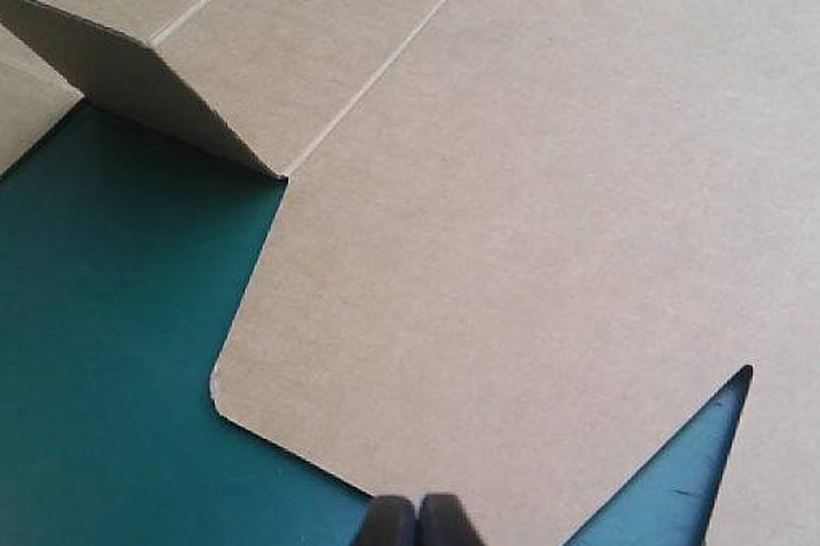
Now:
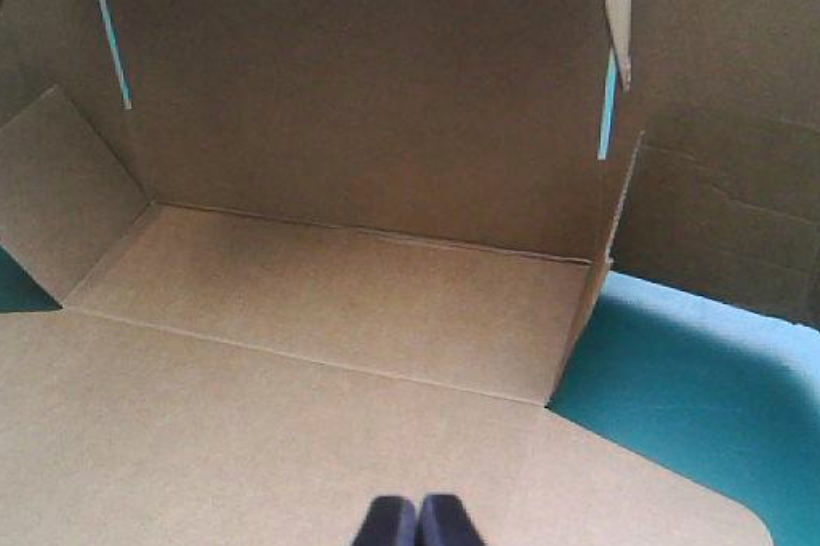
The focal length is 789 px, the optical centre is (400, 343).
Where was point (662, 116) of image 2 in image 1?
out of view
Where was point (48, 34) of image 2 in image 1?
out of view
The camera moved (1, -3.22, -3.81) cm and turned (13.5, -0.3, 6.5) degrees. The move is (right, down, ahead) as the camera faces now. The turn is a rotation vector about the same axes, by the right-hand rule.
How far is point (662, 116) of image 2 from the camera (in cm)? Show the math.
Match in image 1: out of view, so can't triangulate
Depth ≈ 34.7 cm
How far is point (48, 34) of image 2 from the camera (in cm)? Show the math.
Match in image 1: out of view, so can't triangulate
Depth ≈ 42.5 cm
